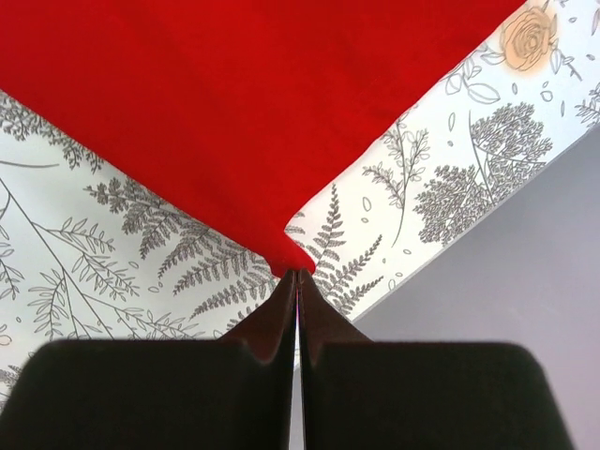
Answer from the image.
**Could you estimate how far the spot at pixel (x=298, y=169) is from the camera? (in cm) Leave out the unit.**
17.4

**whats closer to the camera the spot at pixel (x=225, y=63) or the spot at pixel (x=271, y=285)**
spot at pixel (x=225, y=63)

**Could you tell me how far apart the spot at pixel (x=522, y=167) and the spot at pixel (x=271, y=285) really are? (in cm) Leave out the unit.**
15.8

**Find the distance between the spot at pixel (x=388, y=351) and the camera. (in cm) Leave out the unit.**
3.3

